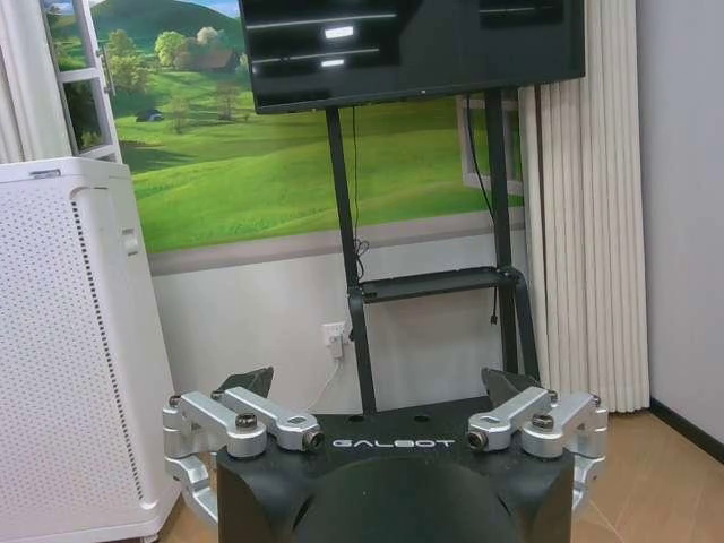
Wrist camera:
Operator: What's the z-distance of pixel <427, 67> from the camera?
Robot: Pixel <427, 67> sits about 125.8 centimeters away.
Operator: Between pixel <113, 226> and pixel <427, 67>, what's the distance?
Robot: Roughly 96.6 centimeters.
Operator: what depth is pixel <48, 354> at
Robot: Roughly 110.1 centimeters.
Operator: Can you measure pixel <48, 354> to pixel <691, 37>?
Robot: Best guess: 189.6 centimeters.
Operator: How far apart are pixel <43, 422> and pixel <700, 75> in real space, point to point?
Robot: It's about 197.3 centimeters.
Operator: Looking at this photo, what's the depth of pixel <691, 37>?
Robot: That's 121.1 centimeters.
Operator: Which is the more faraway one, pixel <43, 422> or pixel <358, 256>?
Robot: It's pixel <358, 256>.
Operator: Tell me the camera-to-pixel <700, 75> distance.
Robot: Estimated at 119.9 centimeters.
